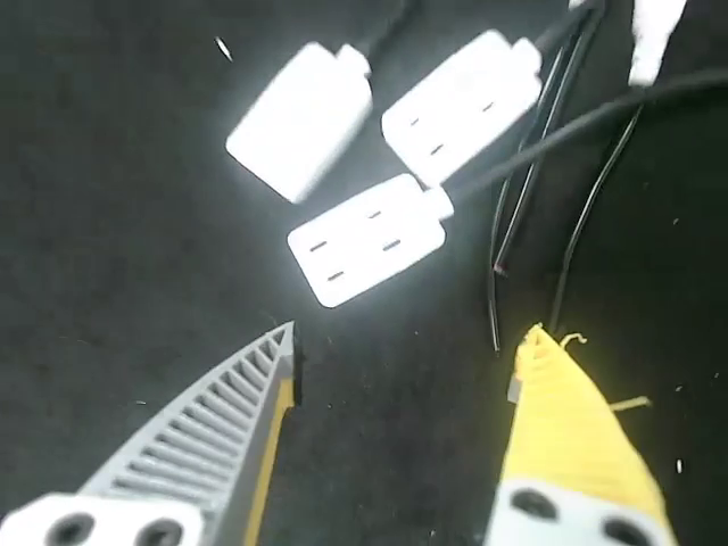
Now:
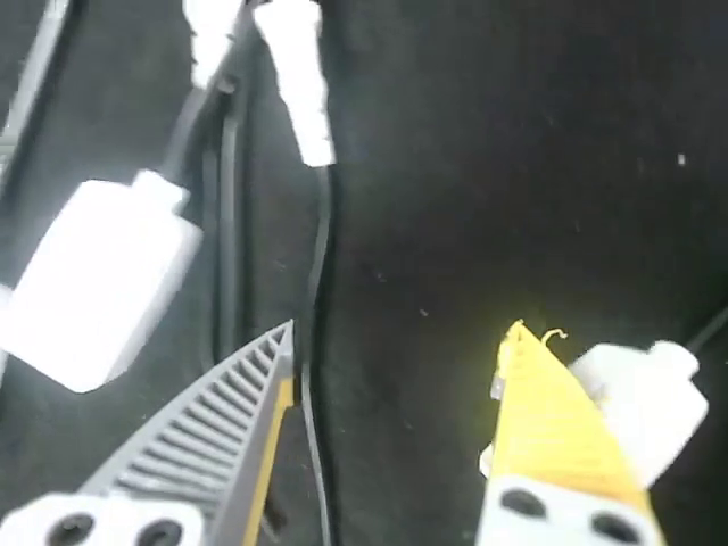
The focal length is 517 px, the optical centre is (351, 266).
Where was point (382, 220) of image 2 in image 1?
[682, 139]
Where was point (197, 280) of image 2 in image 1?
[517, 138]
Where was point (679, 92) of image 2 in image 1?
out of view
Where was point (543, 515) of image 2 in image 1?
on the gripper
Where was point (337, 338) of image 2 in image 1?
[612, 218]
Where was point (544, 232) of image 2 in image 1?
out of view
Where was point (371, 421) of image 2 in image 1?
[615, 290]
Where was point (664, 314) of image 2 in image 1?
out of view
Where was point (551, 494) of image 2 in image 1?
on the gripper
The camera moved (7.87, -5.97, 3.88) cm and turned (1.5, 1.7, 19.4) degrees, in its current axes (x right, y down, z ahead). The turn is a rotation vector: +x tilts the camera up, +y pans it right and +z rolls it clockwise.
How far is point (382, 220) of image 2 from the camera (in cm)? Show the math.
Match in image 1: (682, 139)
Lens distortion: small
Corrected for the turn = (682, 139) rotated by (-1.5, -1.7, -19.4) degrees = (602, 58)
Parallax in x = 602 - 382 = 220 px
Pixels from centre = 602 - 351 = 251 px
Depth = (focal length * move right - pixels from centre * move ahead) / parallax = (517 * 7.87 - 251 * 3.88) / 220 = (4068.79 - 973.88) / 220 = 3094.91 / 220 = 14.1 cm
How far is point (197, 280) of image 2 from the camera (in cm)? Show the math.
Match in image 1: (517, 138)
Lens distortion: small
Corrected for the turn = (517, 138) rotated by (-1.5, -1.7, -19.4) degrees = (451, 108)
Parallax in x = 451 - 197 = 254 px
Pixels from centre = 451 - 351 = 100 px
Depth = (focal length * move right - pixels from centre * move ahead) / parallax = (517 * 7.87 - 100 * 3.88) / 254 = (4068.79 - 388) / 254 = 3680.79 / 254 = 14.5 cm
